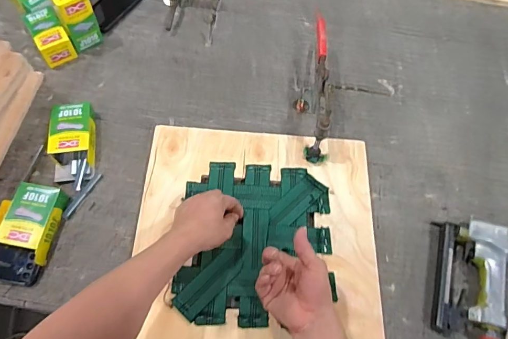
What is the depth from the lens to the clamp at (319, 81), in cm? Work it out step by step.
Edge pixels: (325, 20), (312, 162)
Real size across the line of sight ≈ 27.5 cm
Size in the image = √((325 − 312)² + (162 − 20)²) = 143 px
Focal length ≈ 380 px
Depth = focal length × real size / size in the image = 380 × 27.5 / 143 = 73.1 cm
